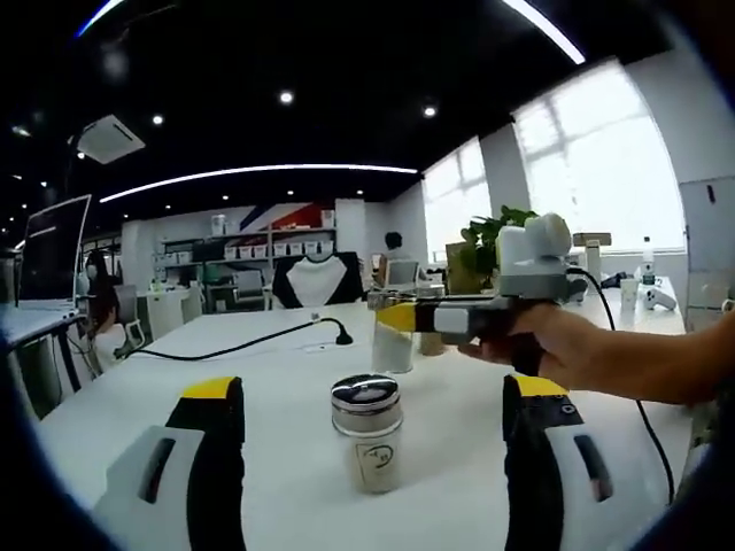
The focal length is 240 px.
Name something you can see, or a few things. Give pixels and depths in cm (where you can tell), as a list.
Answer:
- potted plant (489,242): 83.2 cm
- tall clear bottle (392,336)
- black cable (247,342)
- short seasoning bottle (368,434): 11.9 cm
- large white table (287,356): 43.2 cm

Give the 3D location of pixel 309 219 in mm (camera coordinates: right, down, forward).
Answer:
(-1473, -1212, 5193)

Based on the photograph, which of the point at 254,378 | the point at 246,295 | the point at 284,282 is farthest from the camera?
the point at 246,295

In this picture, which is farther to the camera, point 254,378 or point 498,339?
point 254,378

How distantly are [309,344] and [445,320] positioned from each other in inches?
15.50

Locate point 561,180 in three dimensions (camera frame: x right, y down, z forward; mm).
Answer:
(1859, -930, 1748)

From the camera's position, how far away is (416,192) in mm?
4586

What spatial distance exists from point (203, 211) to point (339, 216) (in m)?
3.210

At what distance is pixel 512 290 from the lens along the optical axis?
0.174 m

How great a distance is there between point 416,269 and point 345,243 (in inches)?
104.86

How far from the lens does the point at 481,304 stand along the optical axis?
18.0cm

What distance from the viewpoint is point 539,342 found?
166 millimetres

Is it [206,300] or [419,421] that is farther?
[206,300]

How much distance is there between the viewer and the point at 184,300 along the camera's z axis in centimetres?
278.1

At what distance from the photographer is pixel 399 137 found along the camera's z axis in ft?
11.254

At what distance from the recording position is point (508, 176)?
2391 millimetres

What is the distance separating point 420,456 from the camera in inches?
6.37

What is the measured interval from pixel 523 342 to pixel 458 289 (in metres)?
0.919
